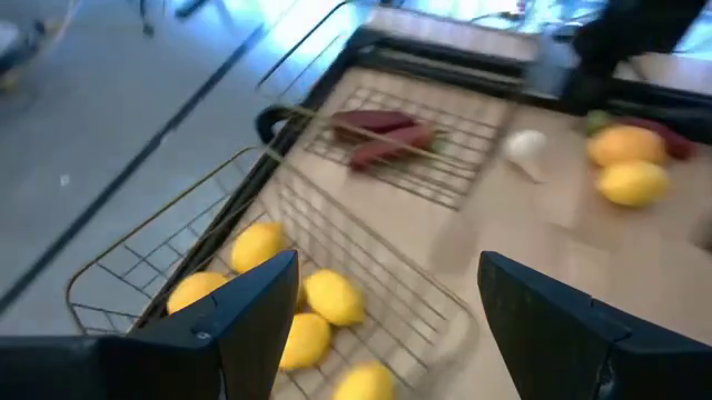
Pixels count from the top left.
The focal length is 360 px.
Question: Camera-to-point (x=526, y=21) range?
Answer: Close to 0.616 m.

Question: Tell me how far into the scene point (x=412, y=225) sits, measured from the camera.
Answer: Roughly 0.451 m.

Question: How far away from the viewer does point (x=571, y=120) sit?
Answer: About 0.514 m.

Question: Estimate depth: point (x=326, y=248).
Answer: Approximately 0.449 m.

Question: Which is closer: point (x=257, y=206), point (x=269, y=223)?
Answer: Point (x=269, y=223) is the nearer one.

